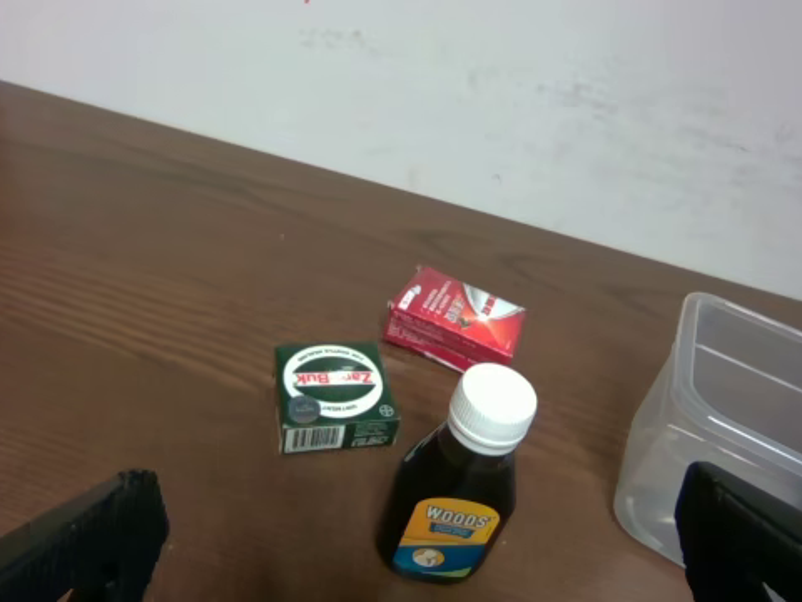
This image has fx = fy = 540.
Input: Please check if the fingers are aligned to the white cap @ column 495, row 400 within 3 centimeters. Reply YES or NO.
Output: NO.
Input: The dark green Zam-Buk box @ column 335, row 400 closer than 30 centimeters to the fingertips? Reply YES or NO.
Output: YES.
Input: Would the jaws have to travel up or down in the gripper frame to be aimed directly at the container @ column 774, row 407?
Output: To aim directly at the container @ column 774, row 407, the end effector must shift, in its own frame, down.
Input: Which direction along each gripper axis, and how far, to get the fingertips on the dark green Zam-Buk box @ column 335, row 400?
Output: It's 3.9 centimeters left, 10.4 centimeters down and 16.9 centimeters forward in the gripper's frame.
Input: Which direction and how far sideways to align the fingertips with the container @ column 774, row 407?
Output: About 21.2 centimeters right.
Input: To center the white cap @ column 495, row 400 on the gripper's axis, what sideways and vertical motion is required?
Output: The sideways and vertical offset from the gripper's axis to the white cap @ column 495, row 400 is 3.2 centimeters right and 4.5 centimeters down.
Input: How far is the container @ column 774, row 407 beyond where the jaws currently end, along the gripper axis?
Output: The container @ column 774, row 407 is 18.2 centimeters ahead.
